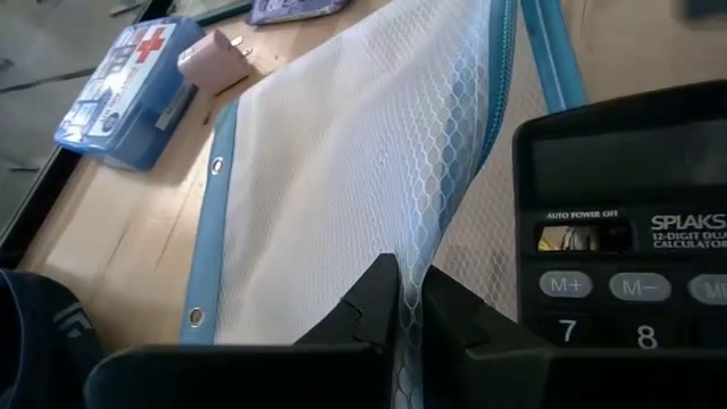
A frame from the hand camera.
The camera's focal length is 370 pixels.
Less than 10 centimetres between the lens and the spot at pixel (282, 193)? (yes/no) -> no
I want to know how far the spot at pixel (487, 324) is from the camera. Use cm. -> about 6.5 centimetres
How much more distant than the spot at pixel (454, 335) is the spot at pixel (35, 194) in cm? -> about 34.0 centimetres
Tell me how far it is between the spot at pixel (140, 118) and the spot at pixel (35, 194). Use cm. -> about 18.5 centimetres
